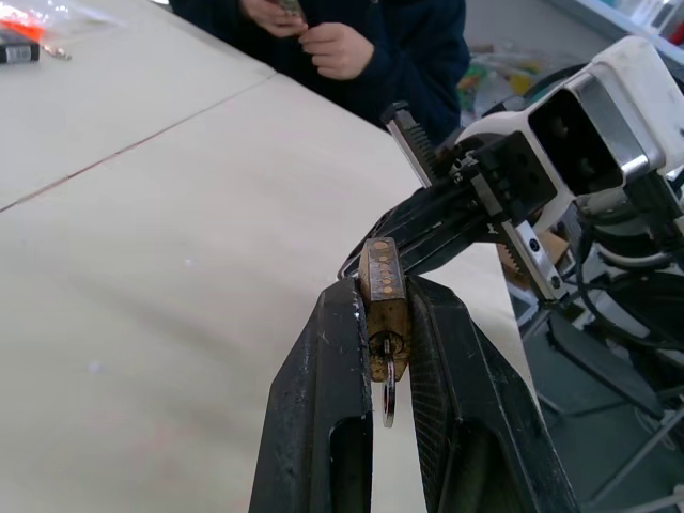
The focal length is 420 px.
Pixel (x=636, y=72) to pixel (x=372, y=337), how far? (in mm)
Best guess: 132 millimeters.
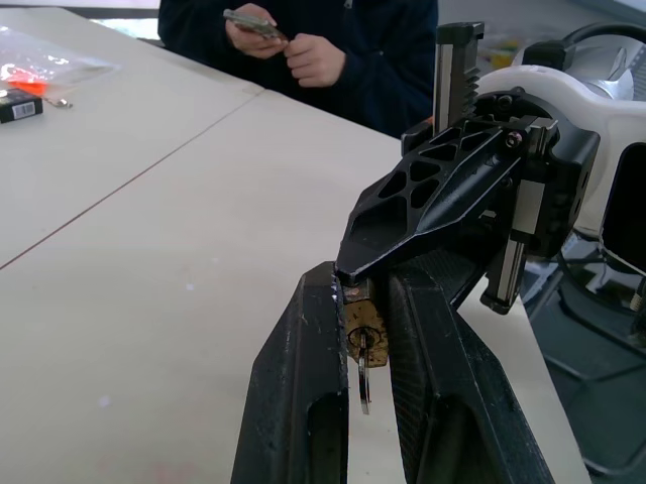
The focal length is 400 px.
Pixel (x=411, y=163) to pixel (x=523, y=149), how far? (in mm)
Best guess: 37 millimeters.
